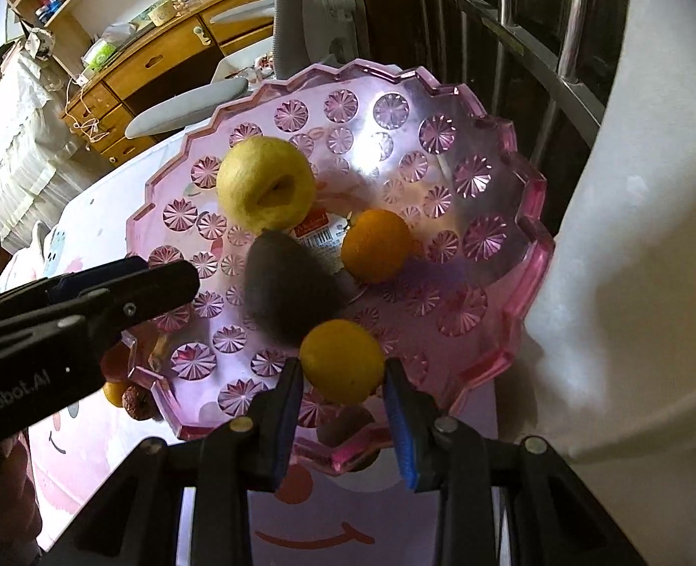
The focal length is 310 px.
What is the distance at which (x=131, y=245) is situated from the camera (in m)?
0.187

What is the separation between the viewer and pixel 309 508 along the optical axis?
0.526ft

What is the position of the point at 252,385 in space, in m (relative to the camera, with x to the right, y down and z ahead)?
(-0.053, 0.057, 0.157)

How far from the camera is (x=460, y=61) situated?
38.3cm

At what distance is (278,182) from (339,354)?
12.4 centimetres

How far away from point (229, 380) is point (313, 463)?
0.077m

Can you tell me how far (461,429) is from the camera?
0.072m

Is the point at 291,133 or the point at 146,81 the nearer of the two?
the point at 291,133

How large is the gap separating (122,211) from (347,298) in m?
0.345

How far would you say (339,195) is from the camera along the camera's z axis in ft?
0.767

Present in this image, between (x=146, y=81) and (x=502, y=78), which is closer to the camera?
(x=502, y=78)

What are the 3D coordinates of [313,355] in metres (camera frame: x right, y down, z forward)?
(-0.013, 0.027, 0.110)

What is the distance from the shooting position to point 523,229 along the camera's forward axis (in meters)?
0.129

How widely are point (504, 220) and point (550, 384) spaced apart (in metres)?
0.085

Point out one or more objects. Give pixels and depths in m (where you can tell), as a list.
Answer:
- yellow-orange citrus fruit (341, 360): 0.108 m
- white curtain (641, 268)
- pink cut-glass fruit plate (490, 153)
- yellow pear (266, 185): 0.179 m
- small orange (375, 245): 0.170 m
- dark avocado (288, 289): 0.154 m

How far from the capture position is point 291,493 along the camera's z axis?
0.166 meters

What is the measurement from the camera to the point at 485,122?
6.06 inches

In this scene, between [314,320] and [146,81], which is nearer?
[314,320]
